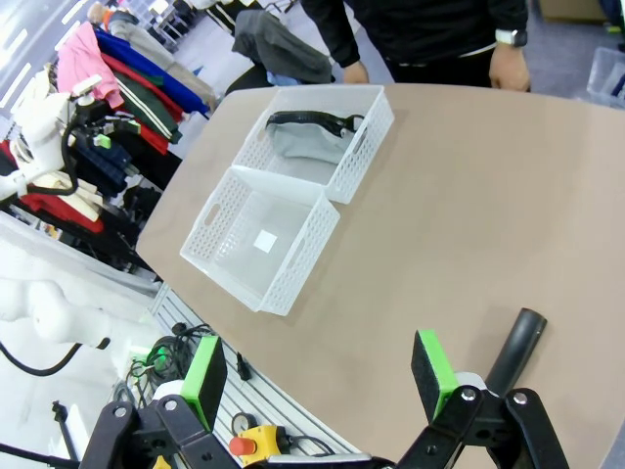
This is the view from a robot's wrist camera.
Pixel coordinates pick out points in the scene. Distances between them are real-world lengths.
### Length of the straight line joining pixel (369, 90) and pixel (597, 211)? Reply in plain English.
Roughly 42.1 centimeters.

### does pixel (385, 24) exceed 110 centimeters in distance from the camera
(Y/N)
N

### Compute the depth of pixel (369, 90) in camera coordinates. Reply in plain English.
Depth: 59.1 centimeters.

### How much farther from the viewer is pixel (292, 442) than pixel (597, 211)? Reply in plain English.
I'd say 24.5 centimeters.

